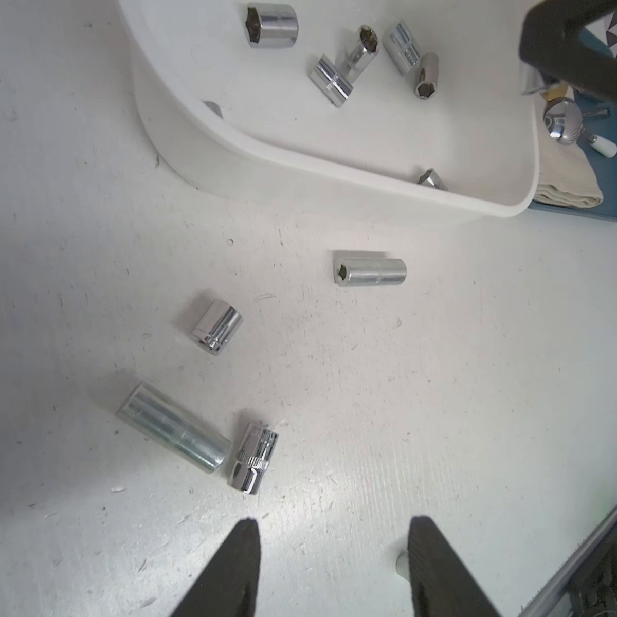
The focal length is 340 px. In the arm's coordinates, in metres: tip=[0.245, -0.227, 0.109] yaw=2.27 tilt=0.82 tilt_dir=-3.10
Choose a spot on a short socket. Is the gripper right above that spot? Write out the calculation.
Short socket: pixel (273, 22)
Going straight down, the gripper lands at: (219, 463)
Error right in the image ≈ 0.021 m
Error up in the image ≈ 0.224 m
Image right, in the arm's axes = (cos(yaw), sin(yaw)) = (cos(2.27), sin(2.27)) = (-0.644, 0.765)
Image up, in the arm's axes = (-sin(yaw), cos(yaw)) = (-0.765, -0.644)
Move = error right × image right + error up × image up = 0.021 × (-0.644, 0.765) + 0.224 × (-0.765, -0.644) = (-0.185, -0.128) m
Goal = tip + move = (0.245, -0.227) + (-0.185, -0.128) = (0.060, -0.355) m
Length of the move = √((-0.185)² + (-0.128)²) = 0.225 m
Lined up (within 0.02 m)? 0.225 ≥ 0.02, so no
